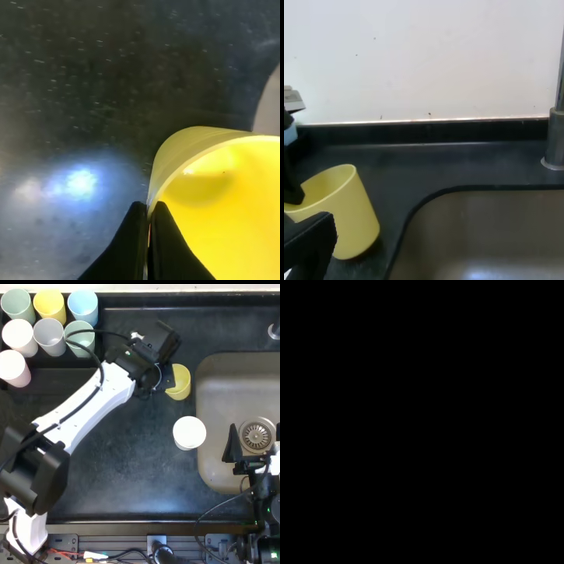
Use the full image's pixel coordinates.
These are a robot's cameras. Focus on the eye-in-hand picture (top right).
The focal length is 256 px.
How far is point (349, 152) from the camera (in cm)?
50.1
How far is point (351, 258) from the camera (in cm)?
27.5
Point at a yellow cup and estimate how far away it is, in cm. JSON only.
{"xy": [338, 211], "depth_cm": 24.0}
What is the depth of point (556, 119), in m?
0.376
